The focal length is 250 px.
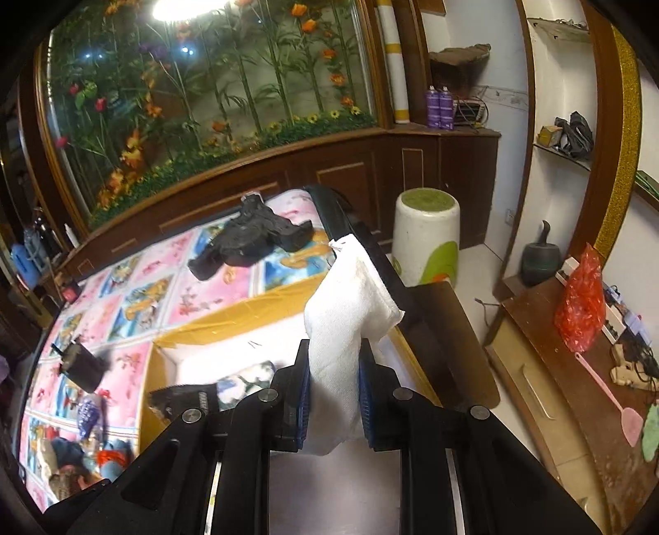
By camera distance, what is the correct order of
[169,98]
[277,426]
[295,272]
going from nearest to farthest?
[277,426]
[295,272]
[169,98]

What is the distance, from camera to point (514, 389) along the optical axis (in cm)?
65.3

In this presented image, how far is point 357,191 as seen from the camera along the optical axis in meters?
1.143

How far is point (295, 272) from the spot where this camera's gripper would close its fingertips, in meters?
0.186

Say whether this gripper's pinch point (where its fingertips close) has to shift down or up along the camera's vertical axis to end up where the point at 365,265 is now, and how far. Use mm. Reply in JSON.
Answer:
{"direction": "up", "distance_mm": 46}

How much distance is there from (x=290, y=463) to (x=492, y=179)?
4.736 feet

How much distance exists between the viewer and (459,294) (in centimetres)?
114.0

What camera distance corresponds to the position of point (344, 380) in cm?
10.4

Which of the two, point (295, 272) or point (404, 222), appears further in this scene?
point (404, 222)

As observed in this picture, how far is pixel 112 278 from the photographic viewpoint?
1.388ft

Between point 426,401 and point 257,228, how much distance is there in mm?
328

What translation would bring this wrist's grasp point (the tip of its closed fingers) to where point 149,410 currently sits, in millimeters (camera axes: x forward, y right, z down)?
(25, -154, 68)

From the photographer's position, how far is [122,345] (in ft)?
0.856

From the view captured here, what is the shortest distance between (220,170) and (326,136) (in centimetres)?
50.4

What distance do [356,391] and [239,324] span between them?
15.3cm

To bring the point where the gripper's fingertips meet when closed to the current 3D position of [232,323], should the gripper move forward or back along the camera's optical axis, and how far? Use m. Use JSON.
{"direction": "forward", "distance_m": 0.091}

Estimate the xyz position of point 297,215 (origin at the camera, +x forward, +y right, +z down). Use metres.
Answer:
(0.397, -0.057, -0.111)

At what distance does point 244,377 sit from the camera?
156mm

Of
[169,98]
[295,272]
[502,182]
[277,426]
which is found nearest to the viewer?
[277,426]

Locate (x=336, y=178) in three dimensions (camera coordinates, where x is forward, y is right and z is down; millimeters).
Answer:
(1100, 12, -483)

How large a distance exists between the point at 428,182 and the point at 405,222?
1.110 ft

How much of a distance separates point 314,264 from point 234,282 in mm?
107

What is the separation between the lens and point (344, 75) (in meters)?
0.894

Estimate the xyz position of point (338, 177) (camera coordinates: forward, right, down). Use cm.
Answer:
(109.9, 2.1, -48.7)

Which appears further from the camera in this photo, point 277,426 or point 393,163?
point 393,163

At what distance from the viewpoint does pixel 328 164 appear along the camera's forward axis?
106.5 centimetres

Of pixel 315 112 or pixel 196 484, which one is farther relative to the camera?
pixel 315 112
